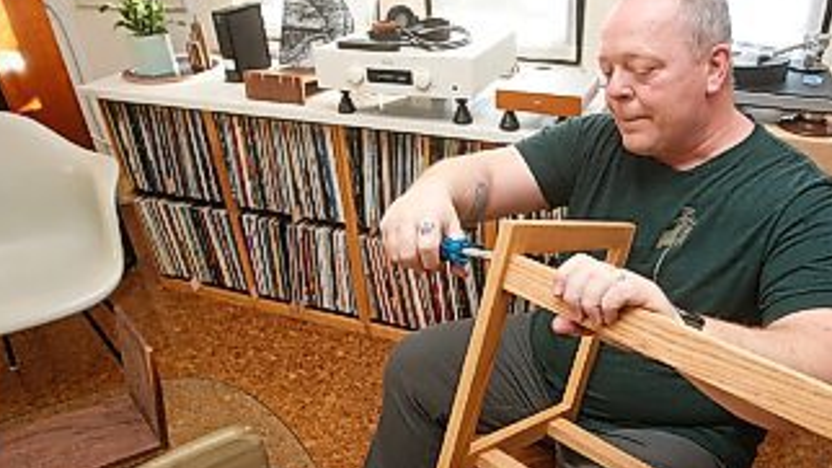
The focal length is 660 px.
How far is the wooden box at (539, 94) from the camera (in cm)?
161.4
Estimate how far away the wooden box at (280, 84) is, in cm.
189.5
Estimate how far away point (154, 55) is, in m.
2.145
